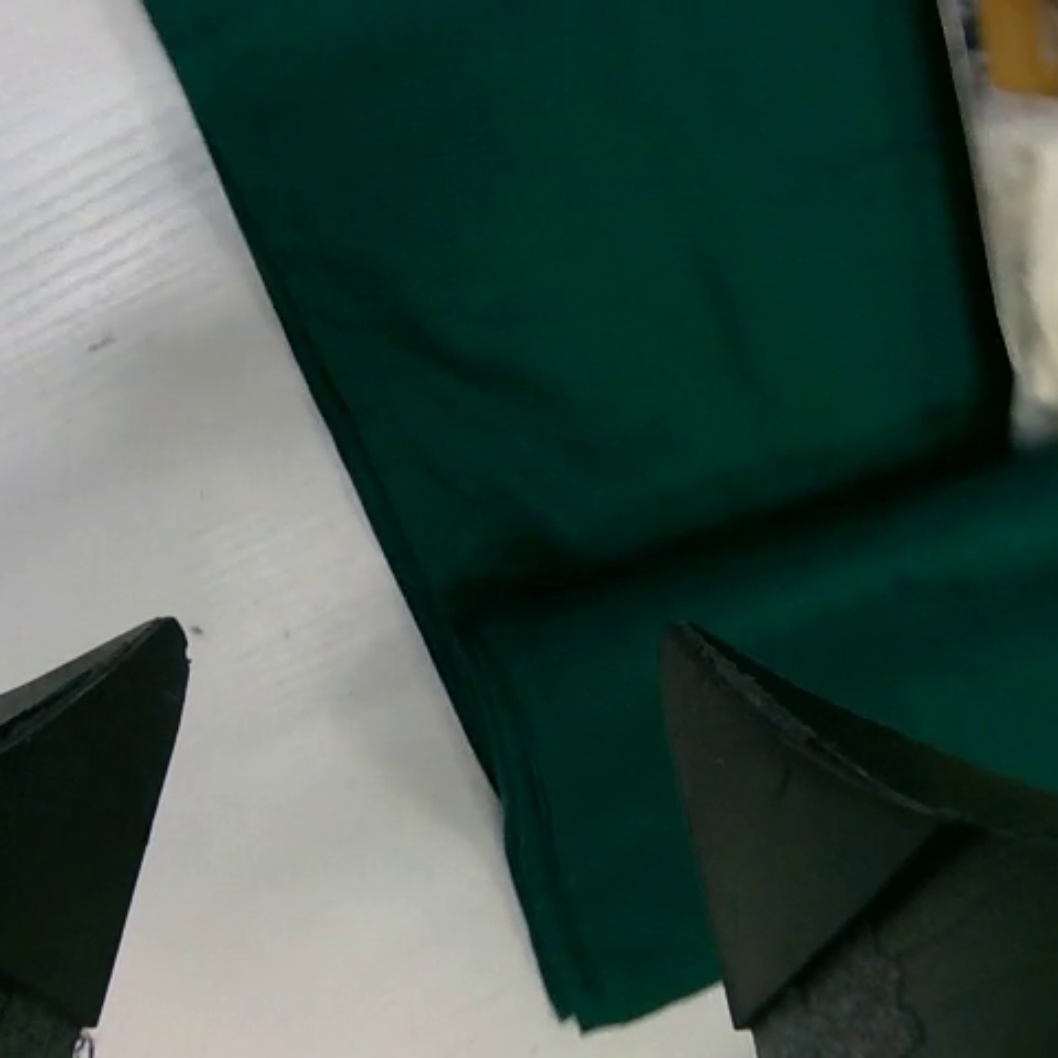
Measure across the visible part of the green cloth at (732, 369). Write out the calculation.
Physical size ≈ 21.1 cm
Edge pixels: (370, 517), (982, 268)
Apparent size = sqrt((982 - 370)^2 + (517 - 268)^2) = 661 px
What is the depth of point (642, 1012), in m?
0.342
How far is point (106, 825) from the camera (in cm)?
11.6
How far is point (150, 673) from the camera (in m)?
0.132
